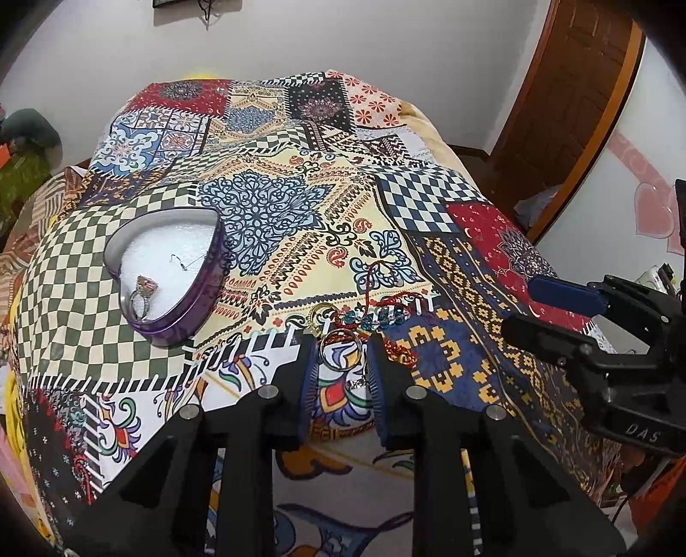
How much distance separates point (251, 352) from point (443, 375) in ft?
0.34

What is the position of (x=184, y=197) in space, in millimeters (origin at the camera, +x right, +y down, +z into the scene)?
(-146, -72, 202)

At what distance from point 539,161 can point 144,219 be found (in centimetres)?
200.8

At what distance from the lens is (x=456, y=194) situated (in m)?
0.30

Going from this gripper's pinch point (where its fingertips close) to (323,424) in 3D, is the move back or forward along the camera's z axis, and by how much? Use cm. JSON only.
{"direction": "back", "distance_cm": 2.3}

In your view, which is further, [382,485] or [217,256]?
[217,256]

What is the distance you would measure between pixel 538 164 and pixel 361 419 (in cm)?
196.2

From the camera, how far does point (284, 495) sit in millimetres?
79

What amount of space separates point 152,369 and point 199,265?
0.08m

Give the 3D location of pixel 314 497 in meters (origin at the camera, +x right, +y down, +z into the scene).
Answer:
(-0.012, 0.092, 0.080)

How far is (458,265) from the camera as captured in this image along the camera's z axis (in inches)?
8.62

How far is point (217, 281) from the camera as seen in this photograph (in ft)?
0.55

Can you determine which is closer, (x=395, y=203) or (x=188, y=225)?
(x=188, y=225)

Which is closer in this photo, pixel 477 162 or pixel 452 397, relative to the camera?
pixel 452 397

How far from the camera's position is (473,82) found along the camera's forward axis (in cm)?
126.3

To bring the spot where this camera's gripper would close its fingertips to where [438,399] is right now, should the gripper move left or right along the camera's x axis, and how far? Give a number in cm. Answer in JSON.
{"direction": "right", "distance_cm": 3.0}

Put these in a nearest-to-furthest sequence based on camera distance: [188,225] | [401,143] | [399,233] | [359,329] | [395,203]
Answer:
1. [359,329]
2. [188,225]
3. [399,233]
4. [395,203]
5. [401,143]

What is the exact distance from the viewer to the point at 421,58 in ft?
3.56

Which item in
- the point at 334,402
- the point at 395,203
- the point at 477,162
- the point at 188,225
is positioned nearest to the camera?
the point at 334,402

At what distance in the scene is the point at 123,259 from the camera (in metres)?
0.15

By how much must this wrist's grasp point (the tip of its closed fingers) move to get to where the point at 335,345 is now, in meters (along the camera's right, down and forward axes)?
(-0.004, 0.002, 0.006)

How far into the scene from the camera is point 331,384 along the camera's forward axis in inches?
4.82

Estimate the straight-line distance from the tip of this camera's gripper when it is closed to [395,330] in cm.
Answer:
3.3

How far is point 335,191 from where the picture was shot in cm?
21.3

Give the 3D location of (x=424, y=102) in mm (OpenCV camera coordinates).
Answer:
(517, -1117, 1366)

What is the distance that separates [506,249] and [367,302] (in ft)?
0.65

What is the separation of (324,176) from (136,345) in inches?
8.58
